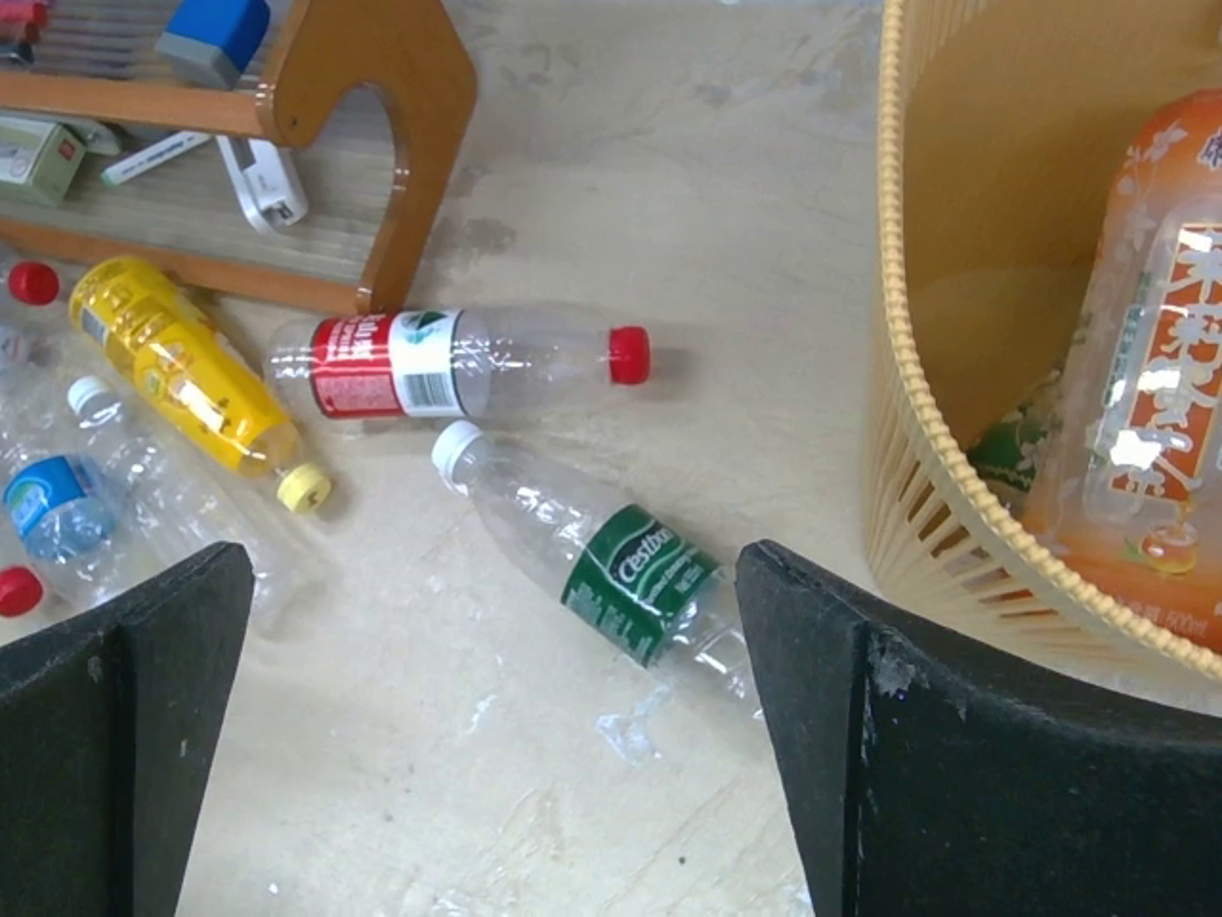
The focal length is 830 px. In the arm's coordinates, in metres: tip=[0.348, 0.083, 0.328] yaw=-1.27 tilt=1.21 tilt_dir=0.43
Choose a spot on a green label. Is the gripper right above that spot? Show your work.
Green label: at (638, 574)
Where the gripper would land: (678, 656)
Gap right in the image ≈ -0.015 m
Gap up in the image ≈ 0.038 m
Image right, in the arm's axes = (cos(yaw), sin(yaw)) = (cos(-1.27), sin(-1.27)) = (0.296, -0.955)
Image up, in the arm's axes = (-sin(yaw), cos(yaw)) = (0.955, 0.296)
Move = gap right × image right + gap up × image up = -0.015 × (0.296, -0.955) + 0.038 × (0.955, 0.296) = (0.032, 0.026) m
Target = tip + move = (0.348, 0.083) + (0.032, 0.026) = (0.380, 0.109) m
Distance to move = √(0.032² + 0.026²) = 0.041 m
Lined up (within 0.02 m)? 0.041 ≥ 0.02, so no
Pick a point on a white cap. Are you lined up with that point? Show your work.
White cap: at (459, 434)
Where the gripper would land: (678, 656)
Gap right in the image ≈ -0.113 m
Gap up in the image ≈ 0.124 m
Image right, in the arm's axes = (cos(yaw), sin(yaw)) = (cos(-1.27), sin(-1.27)) = (0.296, -0.955)
Image up, in the arm's axes = (-sin(yaw), cos(yaw)) = (0.955, 0.296)
Move = gap right × image right + gap up × image up = -0.113 × (0.296, -0.955) + 0.124 × (0.955, 0.296) = (0.085, 0.145) m
Target = tip + move = (0.348, 0.083) + (0.085, 0.145) = (0.433, 0.228) m
Distance to move = √(0.085² + 0.145²) = 0.168 m
Lined up (within 0.02 m)? 0.168 ≥ 0.02, so no
